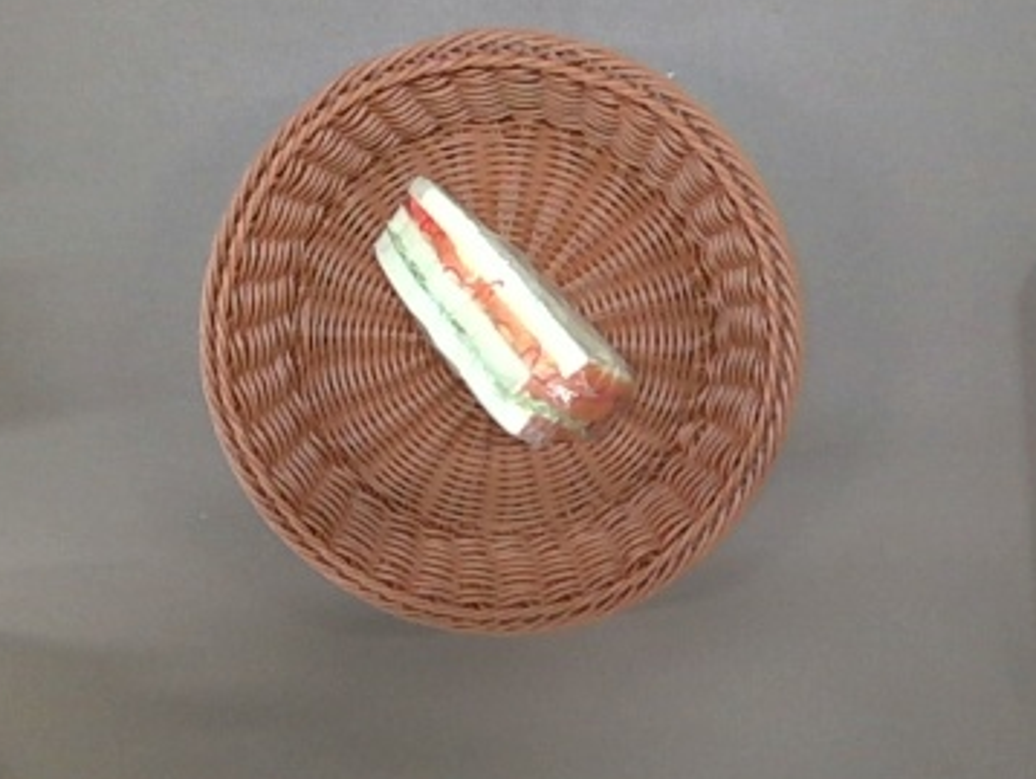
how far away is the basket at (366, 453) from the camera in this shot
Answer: 60.3 centimetres
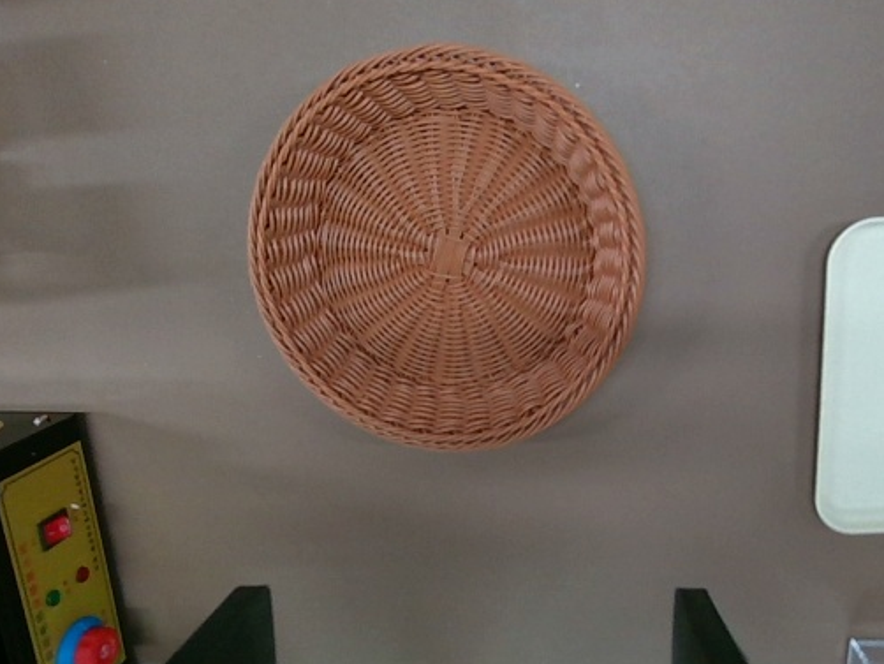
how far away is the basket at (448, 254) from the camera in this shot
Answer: 53.9 centimetres
